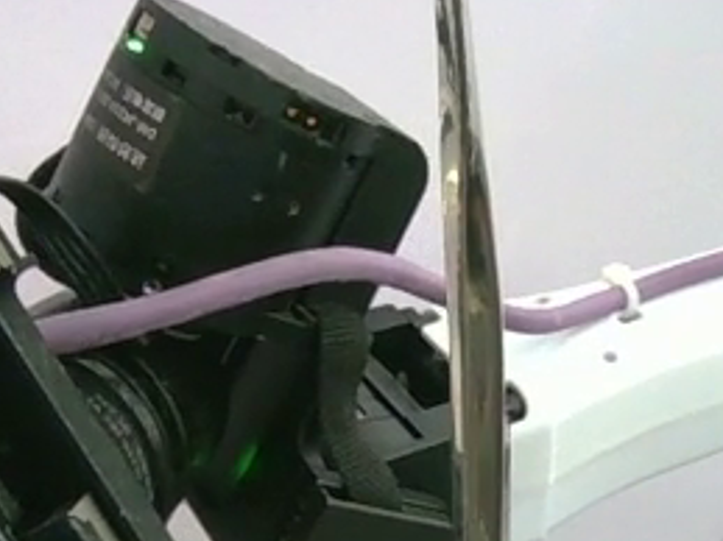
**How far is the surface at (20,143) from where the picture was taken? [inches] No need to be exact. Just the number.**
27

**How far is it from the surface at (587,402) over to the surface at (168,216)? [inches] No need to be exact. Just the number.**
5

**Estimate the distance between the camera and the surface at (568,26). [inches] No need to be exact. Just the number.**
27

